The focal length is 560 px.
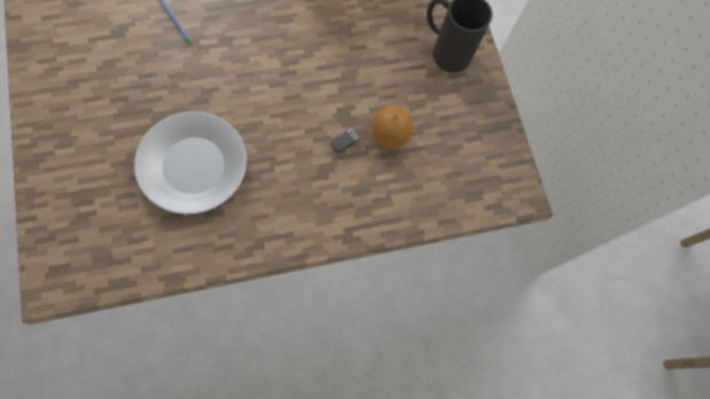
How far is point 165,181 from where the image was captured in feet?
2.75

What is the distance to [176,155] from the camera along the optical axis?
855mm

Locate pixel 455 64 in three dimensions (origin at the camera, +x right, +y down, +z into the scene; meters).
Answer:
(0.164, -0.220, 0.921)

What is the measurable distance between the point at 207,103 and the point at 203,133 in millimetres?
56

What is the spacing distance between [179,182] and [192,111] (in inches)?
4.44

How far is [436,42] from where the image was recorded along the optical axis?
92.3 cm

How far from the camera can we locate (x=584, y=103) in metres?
1.23

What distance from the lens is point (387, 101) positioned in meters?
0.92

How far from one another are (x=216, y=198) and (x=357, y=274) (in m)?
0.85

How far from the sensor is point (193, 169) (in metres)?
0.85

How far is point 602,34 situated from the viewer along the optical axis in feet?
3.70

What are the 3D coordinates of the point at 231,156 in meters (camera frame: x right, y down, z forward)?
(-0.190, -0.066, 0.855)

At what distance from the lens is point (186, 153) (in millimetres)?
858

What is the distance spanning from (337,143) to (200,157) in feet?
0.70

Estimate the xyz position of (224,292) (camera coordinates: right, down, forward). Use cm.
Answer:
(-37.2, 26.5, 157.6)

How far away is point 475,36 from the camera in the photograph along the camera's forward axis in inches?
33.43
